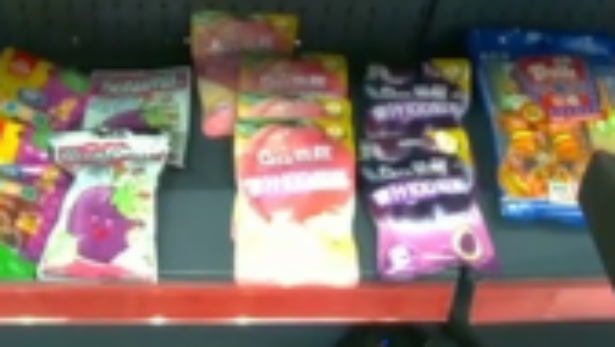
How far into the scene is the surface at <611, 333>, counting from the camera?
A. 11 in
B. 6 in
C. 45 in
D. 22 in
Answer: C
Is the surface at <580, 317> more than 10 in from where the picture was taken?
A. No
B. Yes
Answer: B
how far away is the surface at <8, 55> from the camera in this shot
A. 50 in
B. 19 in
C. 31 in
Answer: C
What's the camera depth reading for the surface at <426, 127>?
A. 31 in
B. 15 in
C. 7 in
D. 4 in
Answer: A
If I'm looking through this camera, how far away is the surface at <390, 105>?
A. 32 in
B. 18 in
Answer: A
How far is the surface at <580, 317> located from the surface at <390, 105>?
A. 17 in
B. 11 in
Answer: B
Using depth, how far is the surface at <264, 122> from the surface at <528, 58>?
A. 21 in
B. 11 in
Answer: B
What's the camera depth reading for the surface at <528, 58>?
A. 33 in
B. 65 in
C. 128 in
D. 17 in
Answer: A
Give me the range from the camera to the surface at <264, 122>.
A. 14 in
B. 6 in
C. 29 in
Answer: C
